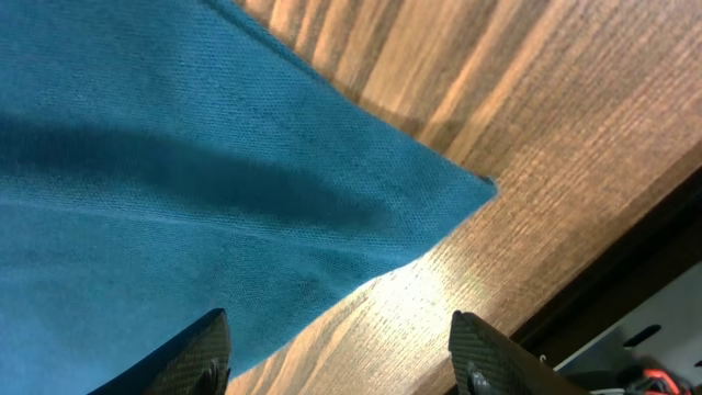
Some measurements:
Input: Can you tell if the surface at (48,317) is closer to the camera than the surface at (485,53)? Format: JSON
Output: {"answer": false}
Input: How far is the surface at (377,271) from me, looking through this camera? [cm] Format: JSON
Output: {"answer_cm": 15.0}
Input: Quick one: depth of the surface at (211,246)? [cm] Format: JSON
Output: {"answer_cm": 14.2}
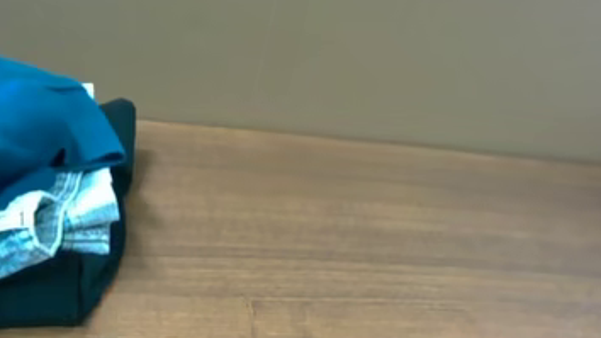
Input: Can you tell if the surface at (12,165) is closer to the camera than the surface at (501,182)? Format: JSON
Output: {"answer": true}
Input: How far is the surface at (513,135) from me, looking through this camera? [cm] Format: JSON
Output: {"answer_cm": 72.1}
Input: Quick one: depth of the surface at (123,33)? [cm] Format: JSON
Output: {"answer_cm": 55.4}
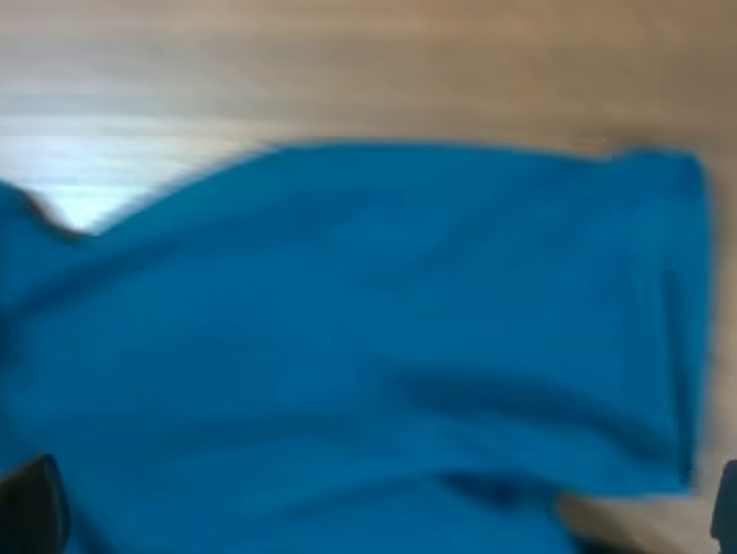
Input: Can you tell if the surface at (11,477) is closer to the camera than the surface at (199,212)? Format: JSON
Output: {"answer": true}
Input: How far is the surface at (454,295) from me, looking through this camera? [cm] Format: JSON
Output: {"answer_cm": 33.0}
Input: Quick one: depth of the surface at (195,429)? [cm] Format: JSON
Output: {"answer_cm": 34.9}
